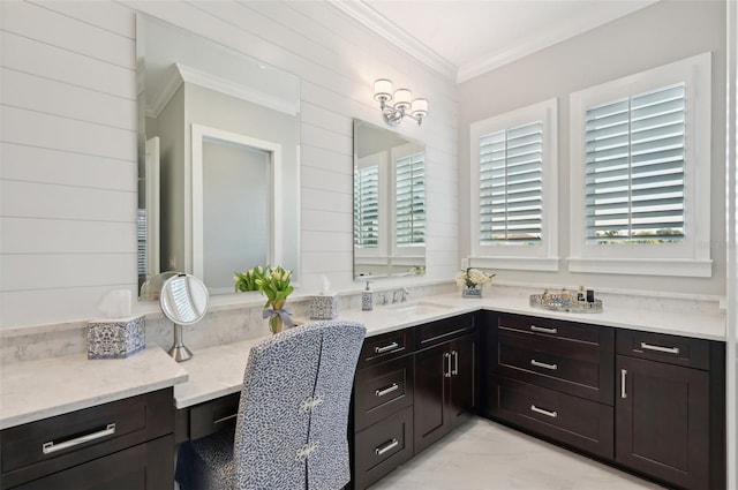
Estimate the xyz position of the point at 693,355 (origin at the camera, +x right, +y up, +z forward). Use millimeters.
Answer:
(1712, -584, 1928)

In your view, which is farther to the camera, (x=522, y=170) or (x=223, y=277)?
(x=522, y=170)

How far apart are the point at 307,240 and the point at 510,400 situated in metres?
1.88

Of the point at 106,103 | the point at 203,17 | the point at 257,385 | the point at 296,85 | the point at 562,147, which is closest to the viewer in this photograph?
the point at 257,385

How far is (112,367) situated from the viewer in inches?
52.1

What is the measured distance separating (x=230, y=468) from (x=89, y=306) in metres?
0.90

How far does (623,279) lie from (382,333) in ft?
6.28

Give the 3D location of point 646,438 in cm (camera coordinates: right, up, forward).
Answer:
(157, -110, 207)

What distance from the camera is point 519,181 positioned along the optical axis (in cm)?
321

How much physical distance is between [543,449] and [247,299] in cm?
218

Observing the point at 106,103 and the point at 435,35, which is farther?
the point at 435,35

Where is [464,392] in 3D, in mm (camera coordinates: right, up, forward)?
(697, -1082, 2678)

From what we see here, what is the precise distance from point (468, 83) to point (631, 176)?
1.72 meters

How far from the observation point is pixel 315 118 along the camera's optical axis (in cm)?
241

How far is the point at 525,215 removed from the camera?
10.4 ft

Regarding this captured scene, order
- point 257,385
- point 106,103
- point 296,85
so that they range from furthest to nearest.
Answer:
point 296,85 > point 106,103 > point 257,385

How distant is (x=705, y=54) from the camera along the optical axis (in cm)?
233

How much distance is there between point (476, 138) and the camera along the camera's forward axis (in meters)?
3.52

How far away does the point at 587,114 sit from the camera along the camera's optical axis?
9.30ft

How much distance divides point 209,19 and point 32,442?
1955 millimetres

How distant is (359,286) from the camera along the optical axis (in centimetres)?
267

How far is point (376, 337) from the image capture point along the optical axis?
6.59ft

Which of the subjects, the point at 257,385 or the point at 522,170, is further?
the point at 522,170
